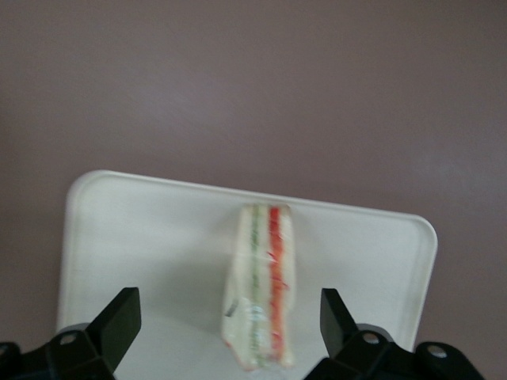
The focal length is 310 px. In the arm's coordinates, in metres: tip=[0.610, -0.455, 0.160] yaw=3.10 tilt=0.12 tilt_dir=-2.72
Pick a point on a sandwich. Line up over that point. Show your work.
Sandwich: at (261, 289)
Going straight down, the gripper lands at: (226, 228)
Gap right in the picture ≈ 0.027 m
Gap up in the picture ≈ -0.036 m
Picture right, in the arm's axes = (cos(yaw), sin(yaw)) = (cos(3.10), sin(3.10)) = (-0.999, 0.042)
Picture up, in the arm's axes = (-sin(yaw), cos(yaw)) = (-0.042, -0.999)
Move = gap right × picture right + gap up × picture up = 0.027 × (-0.999, 0.042) + (-0.036) × (-0.042, -0.999) = (-0.025, 0.037) m
Goal = tip + move = (0.610, -0.455) + (-0.025, 0.037) = (0.585, -0.418) m
Distance to move = √((-0.025)² + 0.037²) = 0.045 m
Lined up to begin with (within 0.02 m)? 0.045 ≥ 0.02, so no
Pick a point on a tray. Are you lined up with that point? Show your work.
Tray: at (142, 237)
Going straight down, the gripper lands at: (226, 228)
Gap right in the picture ≈ -0.084 m
Gap up in the picture ≈ -0.006 m
Picture right, in the arm's axes = (cos(yaw), sin(yaw)) = (cos(3.10), sin(3.10)) = (-0.999, 0.042)
Picture up, in the arm's axes = (-sin(yaw), cos(yaw)) = (-0.042, -0.999)
Move = gap right × picture right + gap up × picture up = -0.084 × (-0.999, 0.042) + (-0.006) × (-0.042, -0.999) = (0.084, 0.002) m
Goal = tip + move = (0.610, -0.455) + (0.084, 0.002) = (0.694, -0.453) m
Distance to move = √(0.084² + 0.002²) = 0.084 m
Lined up (within 0.02 m)? 0.084 ≥ 0.02, so no
